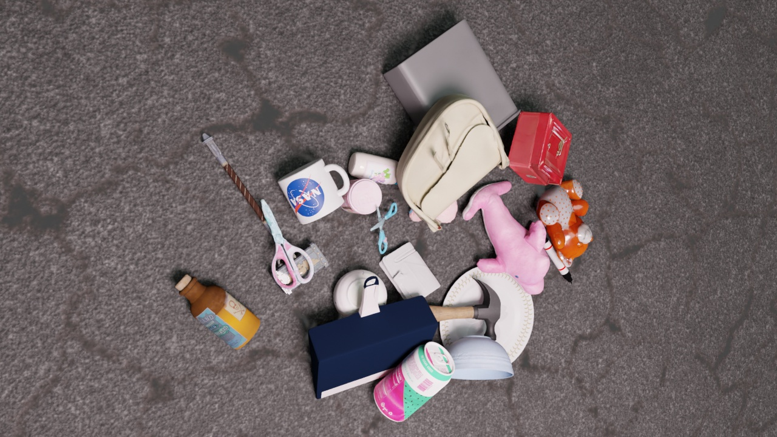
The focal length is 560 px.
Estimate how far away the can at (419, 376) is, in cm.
108.7
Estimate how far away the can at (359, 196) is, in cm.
106.9
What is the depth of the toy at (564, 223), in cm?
125.5
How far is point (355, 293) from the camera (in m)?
1.050
